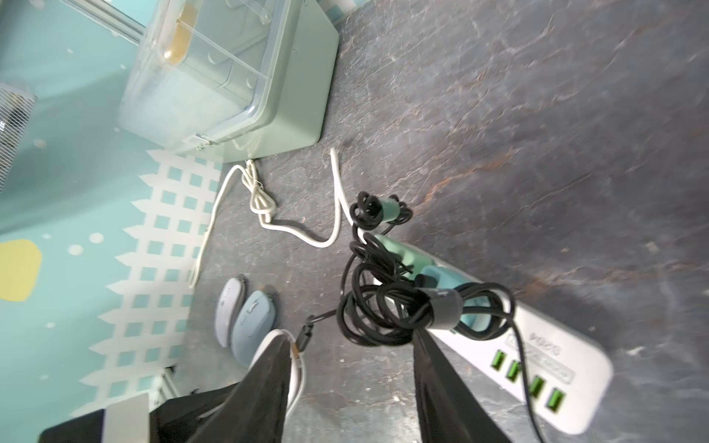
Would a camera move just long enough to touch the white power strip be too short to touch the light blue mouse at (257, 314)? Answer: yes
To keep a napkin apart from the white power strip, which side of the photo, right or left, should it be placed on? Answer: left
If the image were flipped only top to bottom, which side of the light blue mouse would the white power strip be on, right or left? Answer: right
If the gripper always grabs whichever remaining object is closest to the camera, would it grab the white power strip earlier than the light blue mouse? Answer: yes
